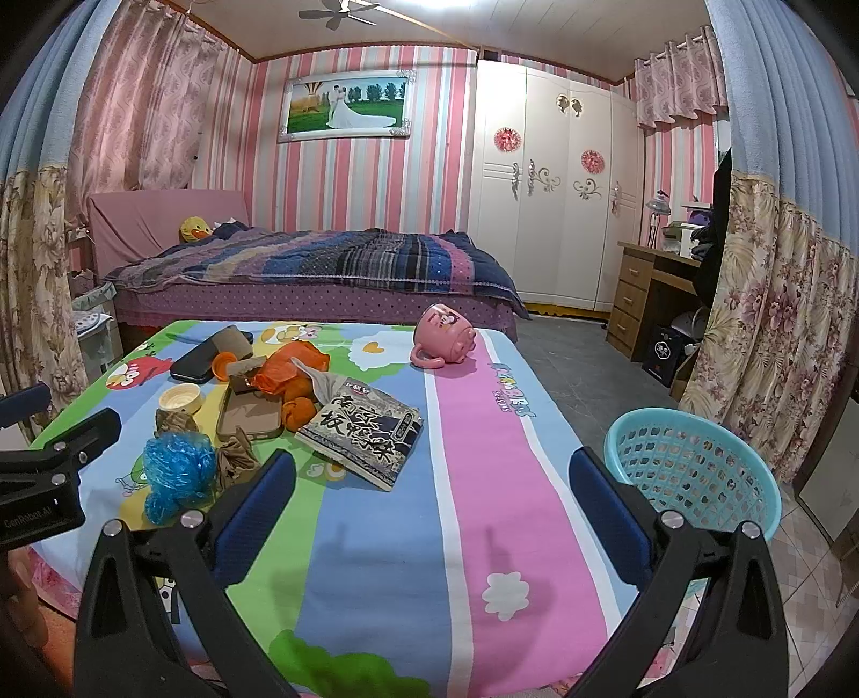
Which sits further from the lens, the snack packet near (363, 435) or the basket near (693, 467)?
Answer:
basket
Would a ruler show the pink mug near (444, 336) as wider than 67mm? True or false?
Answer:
true
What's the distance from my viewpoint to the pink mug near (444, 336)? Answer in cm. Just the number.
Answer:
47.1
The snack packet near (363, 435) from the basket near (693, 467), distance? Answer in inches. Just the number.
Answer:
17.7
